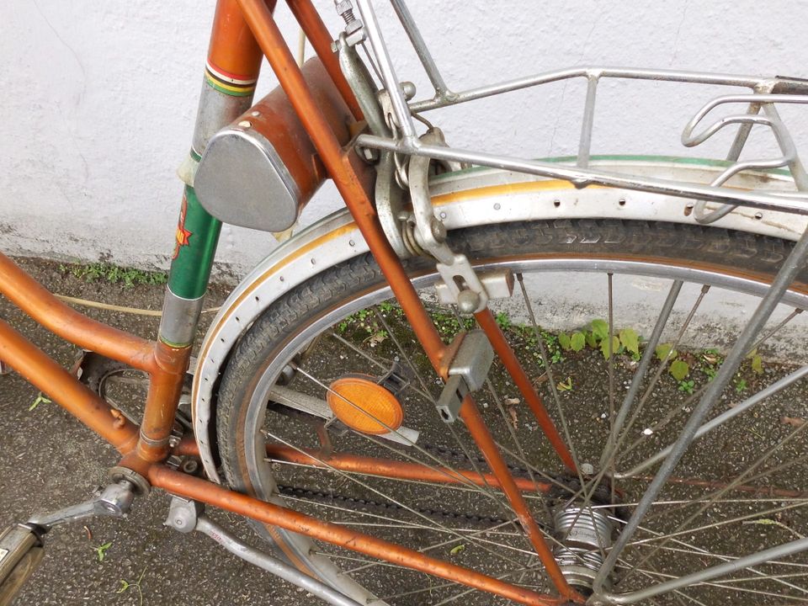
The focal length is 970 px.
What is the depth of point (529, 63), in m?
1.26
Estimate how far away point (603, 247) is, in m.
0.85
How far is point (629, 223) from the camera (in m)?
0.84
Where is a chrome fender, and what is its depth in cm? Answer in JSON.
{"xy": [461, 213], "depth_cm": 85.2}
